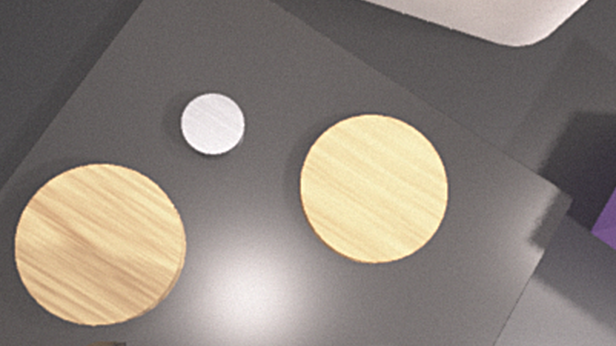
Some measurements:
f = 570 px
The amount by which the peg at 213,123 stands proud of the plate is 0.008 meters.
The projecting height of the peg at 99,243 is 0.011 meters.
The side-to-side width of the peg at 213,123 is 0.020 meters.
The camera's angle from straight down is 14 deg.
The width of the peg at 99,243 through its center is 0.049 meters.
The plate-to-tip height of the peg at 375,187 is 0.007 meters.
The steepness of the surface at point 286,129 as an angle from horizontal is 0 deg.
